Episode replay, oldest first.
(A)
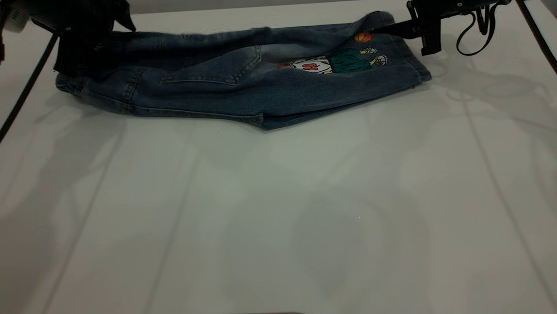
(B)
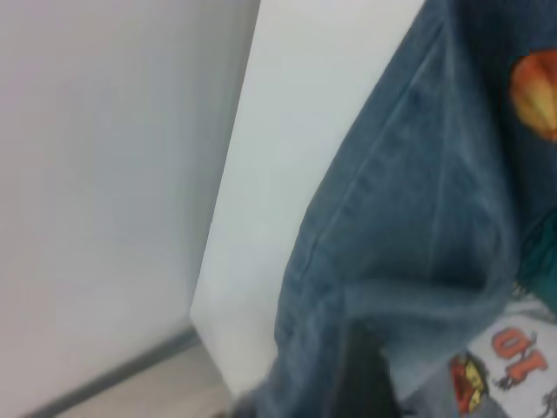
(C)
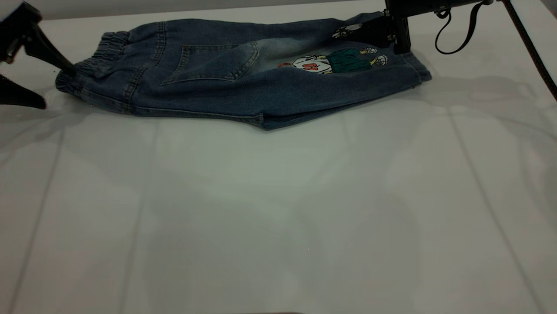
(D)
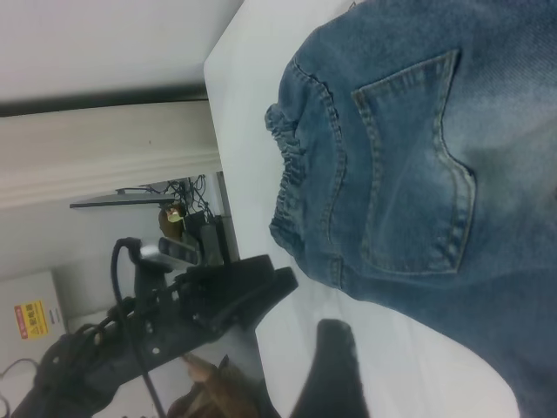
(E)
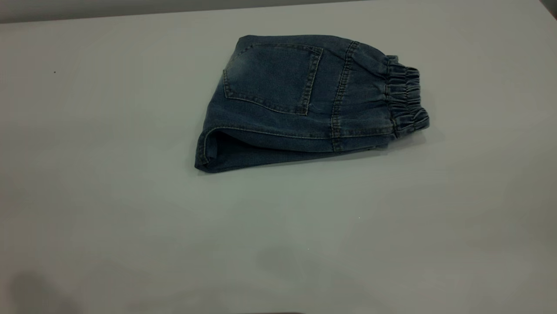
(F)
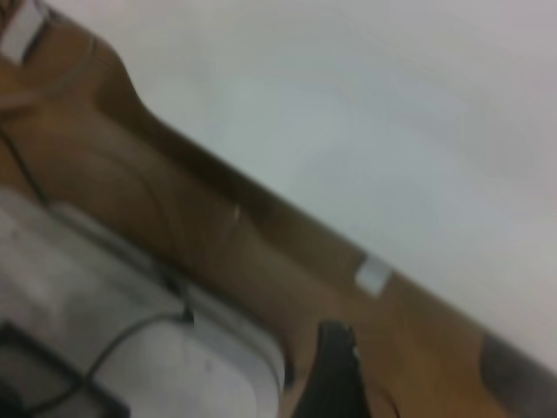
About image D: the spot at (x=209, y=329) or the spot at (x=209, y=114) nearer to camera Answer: the spot at (x=209, y=329)
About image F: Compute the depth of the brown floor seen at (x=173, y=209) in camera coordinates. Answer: 38.4 centimetres
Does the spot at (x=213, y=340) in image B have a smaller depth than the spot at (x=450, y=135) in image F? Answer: no
